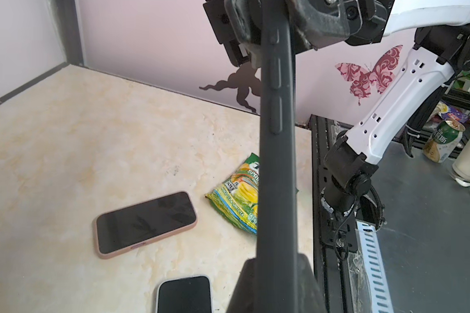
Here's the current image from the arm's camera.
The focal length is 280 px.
The width across the phone @ [137, 225] works out to 0.070 m.
Between the phone @ [137, 225] and the yellow-green snack packet @ [232, 197], the distance is 0.161 m.
